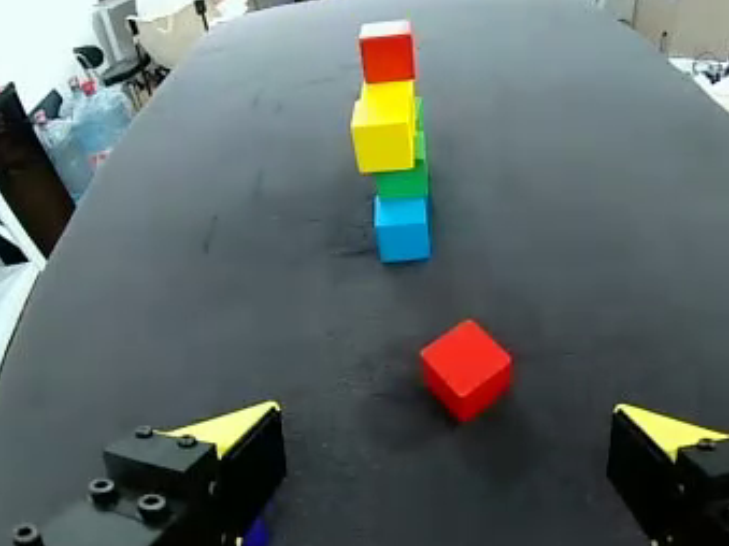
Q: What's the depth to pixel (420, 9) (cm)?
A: 61.4cm
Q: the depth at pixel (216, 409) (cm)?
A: 23.0cm
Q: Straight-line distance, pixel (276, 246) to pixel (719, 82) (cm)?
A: 208.8cm
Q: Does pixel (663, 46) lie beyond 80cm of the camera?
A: Yes
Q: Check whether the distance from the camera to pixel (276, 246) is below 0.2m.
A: No
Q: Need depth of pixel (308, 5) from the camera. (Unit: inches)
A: 28.5in
